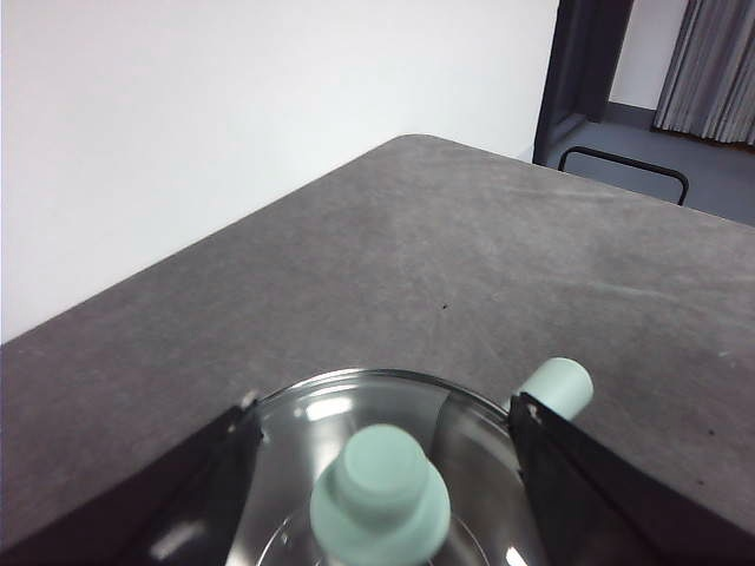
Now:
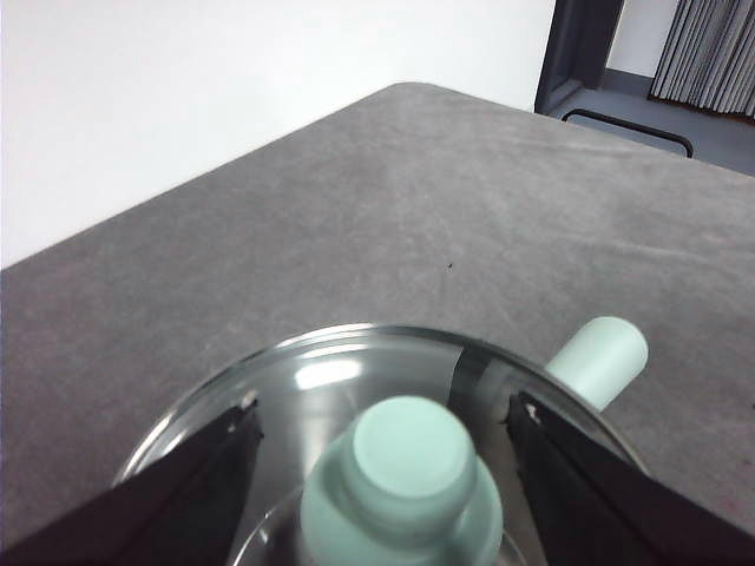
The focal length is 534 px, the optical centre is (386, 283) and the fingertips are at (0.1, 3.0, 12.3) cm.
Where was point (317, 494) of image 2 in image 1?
[320, 495]
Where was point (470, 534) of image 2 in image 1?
[426, 520]
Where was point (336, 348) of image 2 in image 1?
[340, 387]
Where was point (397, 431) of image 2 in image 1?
[375, 448]
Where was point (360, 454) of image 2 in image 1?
[348, 465]
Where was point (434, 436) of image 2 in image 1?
[400, 452]
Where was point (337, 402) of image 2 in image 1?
[340, 430]
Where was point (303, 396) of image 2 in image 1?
[313, 426]
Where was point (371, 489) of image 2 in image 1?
[354, 488]
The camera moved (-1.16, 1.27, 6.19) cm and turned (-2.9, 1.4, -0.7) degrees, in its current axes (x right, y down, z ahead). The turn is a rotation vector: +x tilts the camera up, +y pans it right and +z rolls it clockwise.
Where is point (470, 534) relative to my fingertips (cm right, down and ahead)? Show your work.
Same point in image 1: (426, 520)
Lens distortion: small
With the camera's turn undone = (426, 520) rotated by (2.9, -1.4, 0.7) degrees = (410, 488)
Shift in x = 410 - 470 = -60 px
Pixels from centre = 410 - 386 = 24 px
Depth = (focal length × move right - pixels from centre × move ahead) / shift = (534 × (-1.16) - 24 × 6.19) / (-60) = (-619.44 - 148.56) / (-60) = -768 / (-60) = 12.8 cm
Right of the camera = (x - centre x) × depth / focal length = (470 - 386) × 12.8 / 534 = 2.0 cm
Down from the camera = (y - centre y) × depth / focal length = (534 - 283) × 12.8 / 534 = 6.0 cm
From the fingertips = (right, down, depth) - fingertips = (2.0, 6.0, 12.8) - (0.1, 3.0, 12.3) = (1.9, 3.0, 0.5) cm
Between the fingers? no
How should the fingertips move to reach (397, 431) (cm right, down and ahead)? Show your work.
Same point in image 1: (375, 448)
Lens distortion: small
With the camera's turn undone = (375, 448) rotated by (2.9, -1.4, 0.7) degrees = (360, 419)
Shift in x = 360 - 397 = -37 px
Pixels from centre = 360 - 386 = -26 px
Depth = (focal length × move right - pixels from centre × move ahead) / shift = (534 × (-1.16) - (-26) × 6.19) / (-37) = (-619.44 - (-160.94)) / (-37) = -458.5 / (-37) = 12.4 cm
Right of the camera = (x - centre x) × depth / focal length = (397 - 386) × 12.4 / 534 = 0.3 cm
Down from the camera = (y - centre y) × depth / focal length = (431 - 283) × 12.4 / 534 = 3.4 cm
From the fingertips = (right, down, depth) - fingertips = (0.3, 3.4, 12.4) - (0.1, 3.0, 12.3) = (0.2, 0.4, 0.1) cm
Between the fingers? yes
